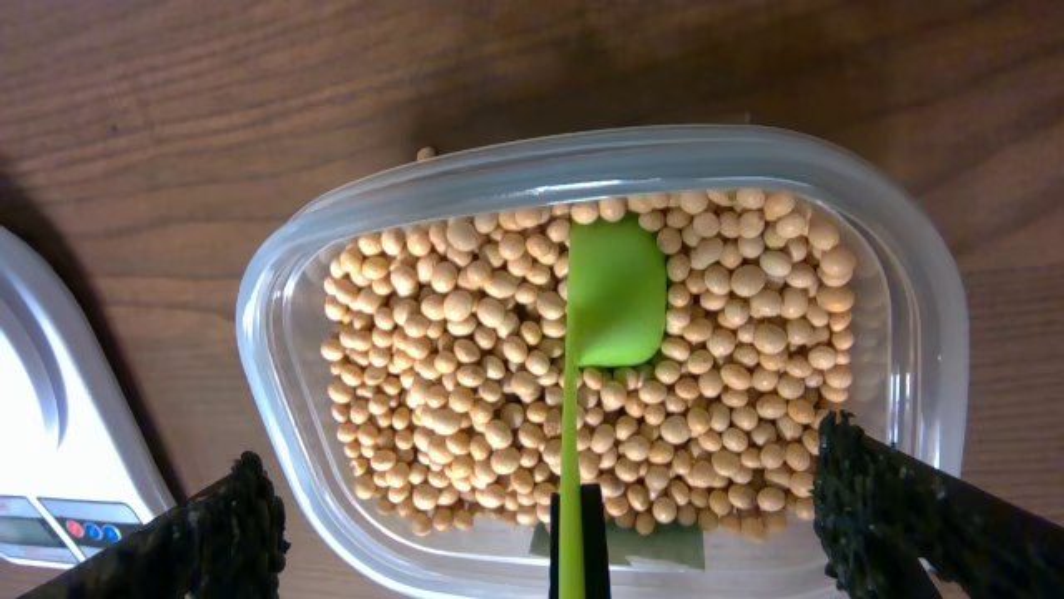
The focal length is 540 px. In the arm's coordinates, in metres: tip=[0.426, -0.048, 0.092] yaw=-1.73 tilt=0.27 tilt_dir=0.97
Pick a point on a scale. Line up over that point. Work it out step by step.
Scale: at (83, 488)
Spot straight below the gripper: (575, 371)
Error right in the picture ≈ -0.252 m
Error up in the picture ≈ -0.114 m
Picture right, in the arm's axes = (cos(yaw), sin(yaw)) = (cos(-1.73), sin(-1.73)) = (-0.159, -0.987)
Picture up, in the arm's axes = (-sin(yaw), cos(yaw)) = (0.987, -0.159)
Move = error right * picture right + error up * picture up = -0.252 * (-0.159, -0.987) + (-0.114) * (0.987, -0.159) = (-0.072, 0.267) m
New position = tip + move = (0.426, -0.048) + (-0.072, 0.267) = (0.354, 0.219) m
Distance to move = sqrt((-0.072)^2 + 0.267^2) = 0.277 m
Lined up to begin with (within 0.02 m)? 0.277 >= 0.02, so no
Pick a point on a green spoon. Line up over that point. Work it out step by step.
Green spoon: at (615, 325)
Spot straight below the gripper: (575, 371)
Error right in the picture ≈ 0.011 m
Error up in the picture ≈ 0.015 m
Picture right, in the arm's axes = (cos(yaw), sin(yaw)) = (cos(-1.73), sin(-1.73)) = (-0.159, -0.987)
Picture up, in the arm's axes = (-sin(yaw), cos(yaw)) = (0.987, -0.159)
Move = error right * picture right + error up * picture up = 0.011 * (-0.159, -0.987) + 0.015 * (0.987, -0.159) = (0.013, -0.013) m
New position = tip + move = (0.426, -0.048) + (0.013, -0.013) = (0.439, -0.061) m
Distance to move = sqrt(0.013^2 + (-0.013)^2) = 0.018 m
Lined up to begin with (within 0.02 m)? 0.018 < 0.02, so yes
